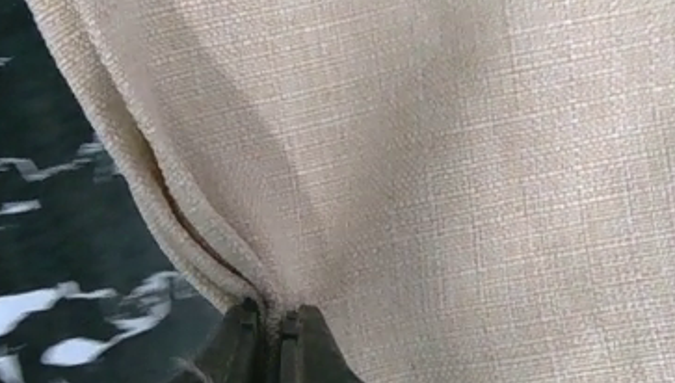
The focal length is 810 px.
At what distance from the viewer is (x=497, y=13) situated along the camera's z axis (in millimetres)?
152

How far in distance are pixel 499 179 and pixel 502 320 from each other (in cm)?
2.8

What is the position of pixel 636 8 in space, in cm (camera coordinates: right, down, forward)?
(5.3, -3.3, 14.7)

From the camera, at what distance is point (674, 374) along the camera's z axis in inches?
6.04

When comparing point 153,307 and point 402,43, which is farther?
point 153,307

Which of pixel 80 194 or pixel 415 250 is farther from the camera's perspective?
pixel 80 194

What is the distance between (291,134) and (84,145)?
0.054 m

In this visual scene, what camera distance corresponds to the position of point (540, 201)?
0.153 m

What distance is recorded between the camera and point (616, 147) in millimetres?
150

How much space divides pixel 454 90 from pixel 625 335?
57mm

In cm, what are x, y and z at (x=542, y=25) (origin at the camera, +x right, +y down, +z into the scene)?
(3.7, -3.0, 15.1)

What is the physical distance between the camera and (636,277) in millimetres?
152

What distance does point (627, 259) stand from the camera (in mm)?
152

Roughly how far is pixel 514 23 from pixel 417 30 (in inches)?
0.70

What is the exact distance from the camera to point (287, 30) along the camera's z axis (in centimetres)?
15.8

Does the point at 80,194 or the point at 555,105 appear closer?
the point at 555,105

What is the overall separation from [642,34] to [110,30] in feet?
0.321

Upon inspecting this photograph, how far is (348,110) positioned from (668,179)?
0.199ft

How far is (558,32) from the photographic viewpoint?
5.92 inches

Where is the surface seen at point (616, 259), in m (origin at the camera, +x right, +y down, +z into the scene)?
(0.052, 0.013, 0.152)

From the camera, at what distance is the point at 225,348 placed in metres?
0.115
